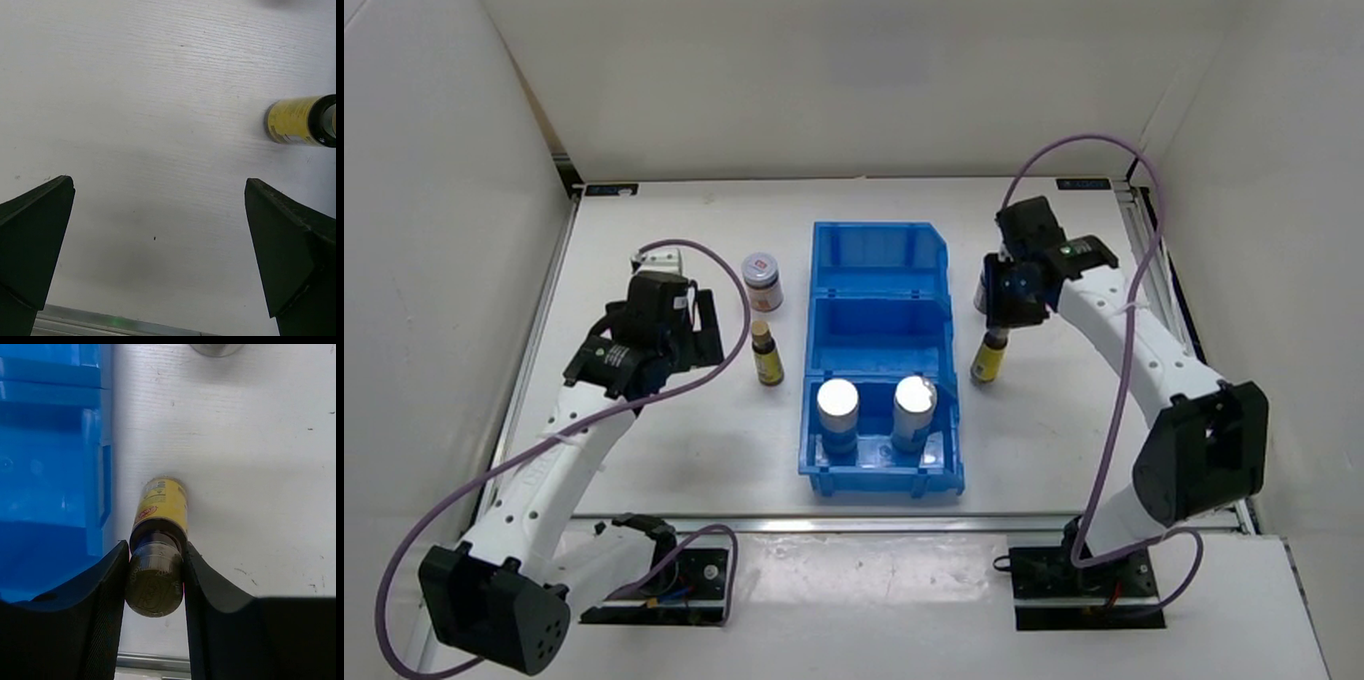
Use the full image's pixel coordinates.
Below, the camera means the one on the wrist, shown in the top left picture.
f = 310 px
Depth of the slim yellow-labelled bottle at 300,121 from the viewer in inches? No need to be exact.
9

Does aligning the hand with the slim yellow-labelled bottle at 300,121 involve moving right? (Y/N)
Y

